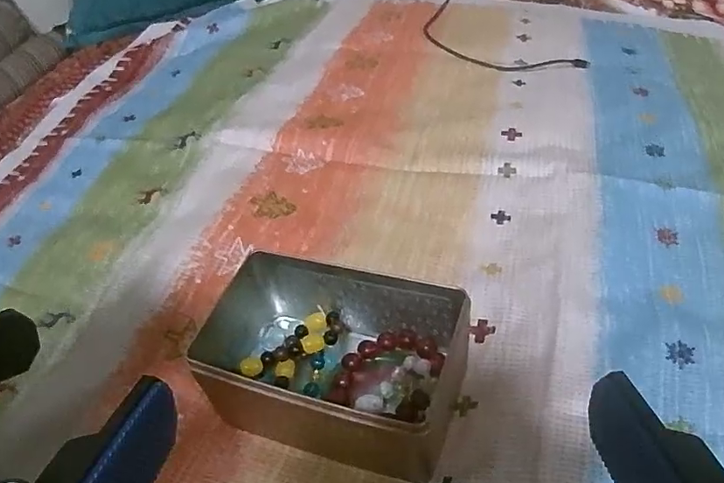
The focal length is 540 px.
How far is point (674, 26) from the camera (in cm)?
68.1
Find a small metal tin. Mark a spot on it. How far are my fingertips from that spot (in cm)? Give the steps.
Where the fingertips would meet: at (395, 388), depth ~ 12.9 cm
Small metal tin: at (273, 288), depth ~ 34.9 cm
Ahead = object depth - fingertip depth = 34.9 - 12.9 = 22.0 cm
Right of the fingertips ~ -7.9 cm
Down from the fingertips ~ -0.4 cm
Straight-line distance = sqrt(ahead**2 + right**2 + down**2) = sqrt(22.0**2 + (-7.9)**2 + (-0.4)**2) = 23.4 cm
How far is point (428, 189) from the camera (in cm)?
45.7
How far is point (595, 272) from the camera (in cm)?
37.3
